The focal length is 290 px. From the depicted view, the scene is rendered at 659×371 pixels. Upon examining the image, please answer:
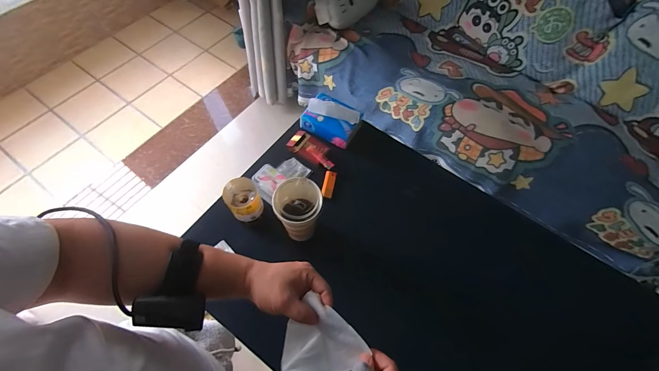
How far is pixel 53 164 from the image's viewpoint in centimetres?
149.8

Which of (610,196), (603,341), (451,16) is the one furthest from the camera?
(451,16)

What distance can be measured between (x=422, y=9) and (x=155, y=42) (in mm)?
1644

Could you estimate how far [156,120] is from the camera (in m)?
1.631

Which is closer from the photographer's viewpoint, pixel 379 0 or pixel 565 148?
pixel 565 148

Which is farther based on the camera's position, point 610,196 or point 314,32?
point 314,32

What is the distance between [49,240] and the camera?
0.285m

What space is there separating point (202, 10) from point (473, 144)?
2.036 metres

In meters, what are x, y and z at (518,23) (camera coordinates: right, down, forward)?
(0.832, -0.712, 1.275)

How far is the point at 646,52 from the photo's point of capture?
1127 millimetres

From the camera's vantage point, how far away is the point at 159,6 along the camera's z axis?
1.974 meters

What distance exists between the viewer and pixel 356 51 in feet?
4.480

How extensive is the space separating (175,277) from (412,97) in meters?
1.153

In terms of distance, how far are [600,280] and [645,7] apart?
113.8 centimetres

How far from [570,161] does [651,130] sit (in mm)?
457

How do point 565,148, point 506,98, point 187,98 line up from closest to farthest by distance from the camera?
point 565,148 < point 506,98 < point 187,98

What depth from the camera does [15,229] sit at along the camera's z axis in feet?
0.882

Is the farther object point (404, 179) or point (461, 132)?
point (461, 132)

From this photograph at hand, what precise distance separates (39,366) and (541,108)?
162.8 cm

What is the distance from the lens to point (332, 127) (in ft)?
2.400

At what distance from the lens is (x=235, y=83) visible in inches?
70.66

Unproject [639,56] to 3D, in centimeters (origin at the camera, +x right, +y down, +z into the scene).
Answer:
(122.6, -51.0, 114.3)

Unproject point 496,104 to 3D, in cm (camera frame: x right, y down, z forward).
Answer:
(72.1, -35.1, 124.7)
